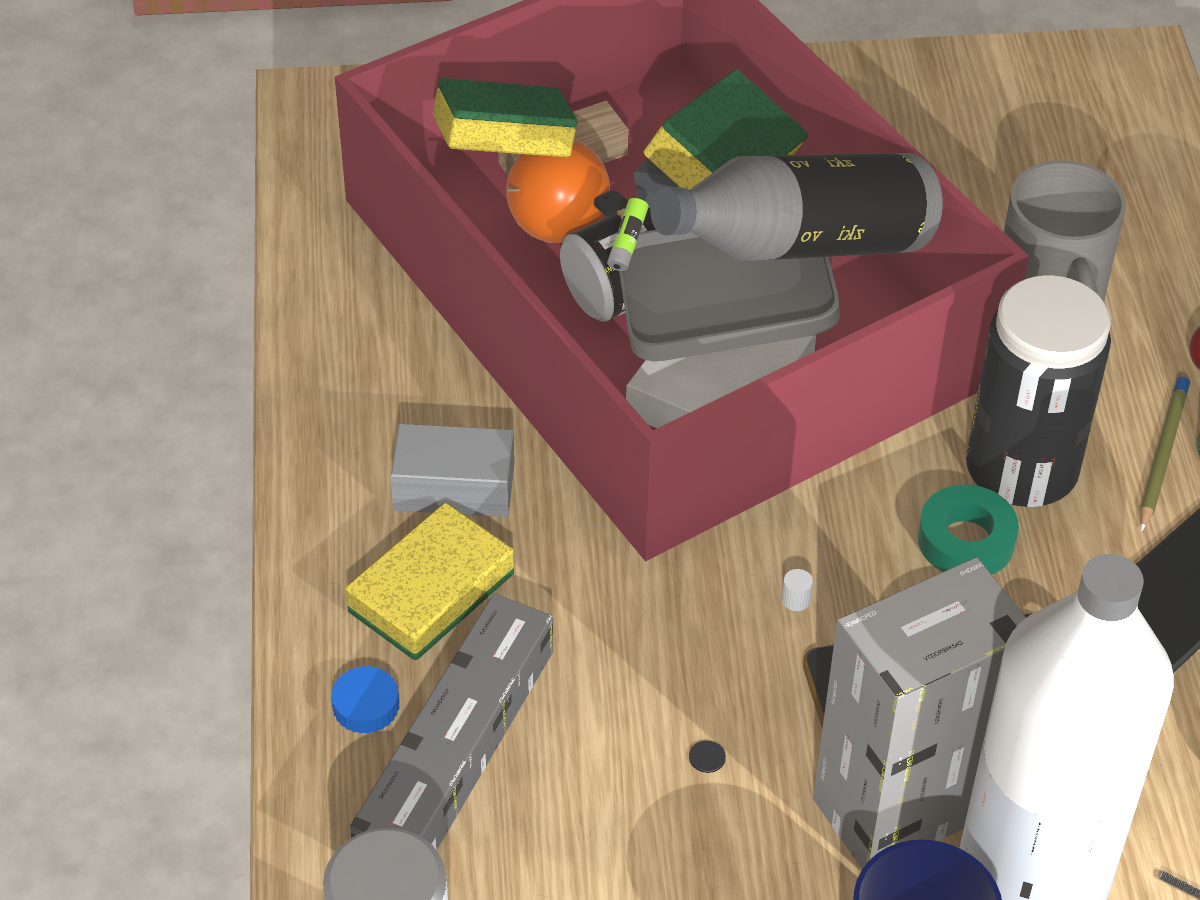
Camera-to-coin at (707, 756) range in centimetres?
154 cm
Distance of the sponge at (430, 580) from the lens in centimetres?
159 cm
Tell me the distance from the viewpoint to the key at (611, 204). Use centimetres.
175 cm
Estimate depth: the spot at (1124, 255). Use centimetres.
183 cm
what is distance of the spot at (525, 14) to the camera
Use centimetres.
182 cm
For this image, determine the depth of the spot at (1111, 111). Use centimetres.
193 cm
